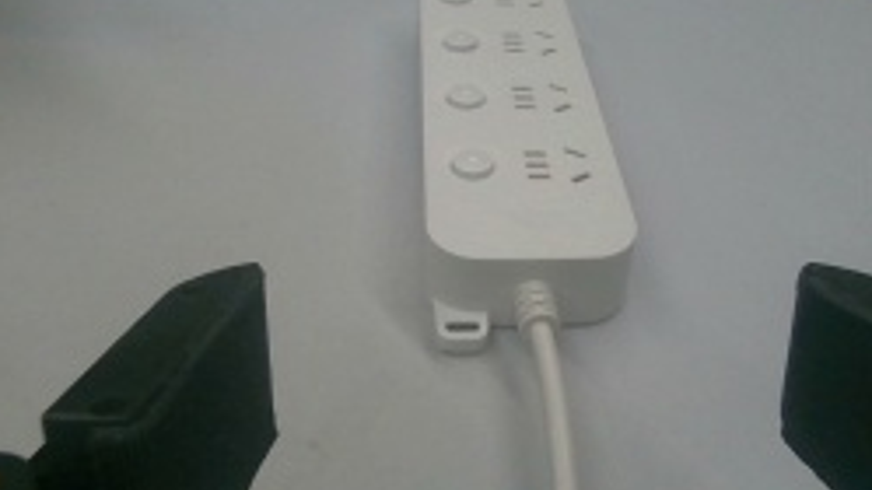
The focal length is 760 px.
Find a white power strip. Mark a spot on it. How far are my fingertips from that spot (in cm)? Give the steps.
Where the fingertips would meet: pixel (503, 320), depth ≈ 11.2 cm
White power strip: pixel (530, 215), depth ≈ 24.1 cm
Forward = object depth - fingertip depth = 24.1 - 11.2 = 12.9 cm
Right of the fingertips ≈ 1.9 cm
Down from the fingertips ≈ -2.4 cm
Total distance = √(forward² + right² + down²) = √(12.9² + 1.9² + (-2.4)²) = 13.3 cm
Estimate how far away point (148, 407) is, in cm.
6.9
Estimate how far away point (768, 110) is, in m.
0.346
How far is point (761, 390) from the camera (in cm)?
23.4
